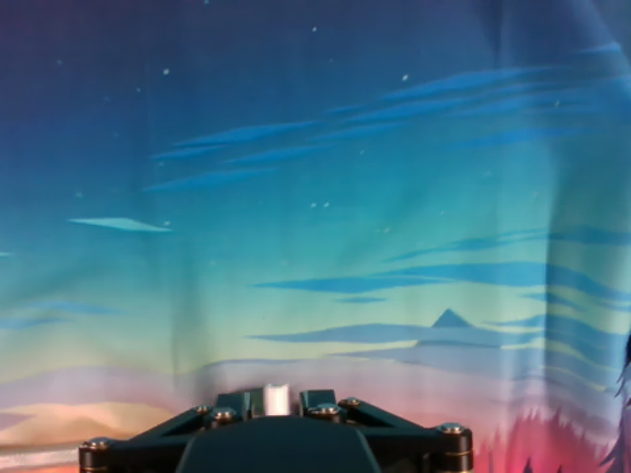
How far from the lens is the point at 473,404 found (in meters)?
0.41

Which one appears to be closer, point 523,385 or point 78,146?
point 78,146

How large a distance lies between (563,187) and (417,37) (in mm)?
135

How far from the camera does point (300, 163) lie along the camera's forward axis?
0.37 metres

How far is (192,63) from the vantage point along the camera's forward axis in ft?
1.17

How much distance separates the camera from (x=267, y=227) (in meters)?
0.38

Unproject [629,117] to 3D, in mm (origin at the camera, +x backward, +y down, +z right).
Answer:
(-389, -75, 197)

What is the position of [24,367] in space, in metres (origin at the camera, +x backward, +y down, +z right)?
(-0.367, 0.083, -0.184)

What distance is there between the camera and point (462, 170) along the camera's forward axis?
1.273 feet

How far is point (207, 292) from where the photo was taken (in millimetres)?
378

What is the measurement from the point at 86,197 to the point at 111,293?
6.2 centimetres

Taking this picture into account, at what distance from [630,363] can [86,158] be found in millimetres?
383

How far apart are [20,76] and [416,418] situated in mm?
332

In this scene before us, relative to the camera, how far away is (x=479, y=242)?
397 mm

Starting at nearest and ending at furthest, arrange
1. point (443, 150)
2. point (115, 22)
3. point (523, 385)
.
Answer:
point (115, 22), point (443, 150), point (523, 385)

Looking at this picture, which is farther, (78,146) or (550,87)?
(550,87)

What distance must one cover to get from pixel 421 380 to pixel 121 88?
10.60 inches

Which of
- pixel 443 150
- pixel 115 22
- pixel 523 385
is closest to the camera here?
pixel 115 22

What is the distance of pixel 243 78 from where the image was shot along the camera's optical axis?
1.187 feet

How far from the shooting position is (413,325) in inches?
15.70

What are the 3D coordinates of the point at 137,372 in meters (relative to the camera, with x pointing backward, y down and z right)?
(-0.377, 0.088, -0.115)

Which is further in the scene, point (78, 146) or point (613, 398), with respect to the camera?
point (613, 398)

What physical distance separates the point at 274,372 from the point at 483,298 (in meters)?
0.15
